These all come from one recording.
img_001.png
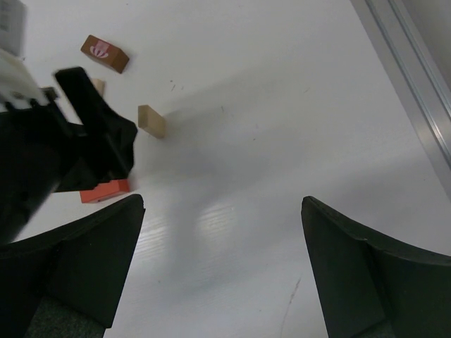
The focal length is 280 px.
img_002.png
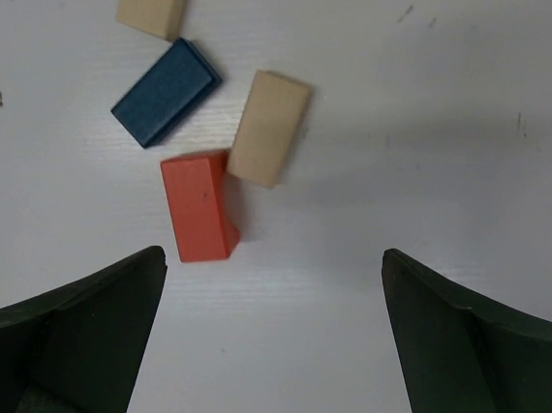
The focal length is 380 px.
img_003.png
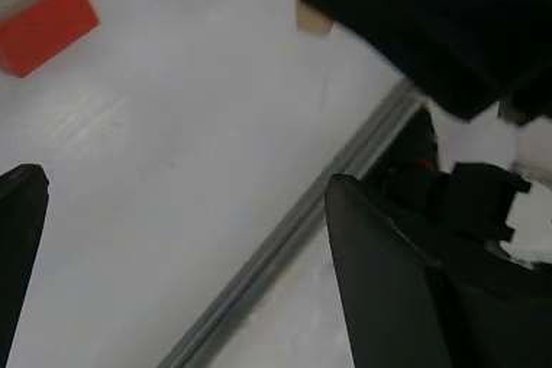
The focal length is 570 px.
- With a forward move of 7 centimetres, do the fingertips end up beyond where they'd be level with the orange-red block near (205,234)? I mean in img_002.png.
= Yes
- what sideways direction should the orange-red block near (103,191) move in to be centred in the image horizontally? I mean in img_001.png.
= right
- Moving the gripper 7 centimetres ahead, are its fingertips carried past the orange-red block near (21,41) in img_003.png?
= No
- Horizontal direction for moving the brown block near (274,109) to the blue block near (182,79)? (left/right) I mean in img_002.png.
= left
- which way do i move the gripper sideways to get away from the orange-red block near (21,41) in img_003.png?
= right
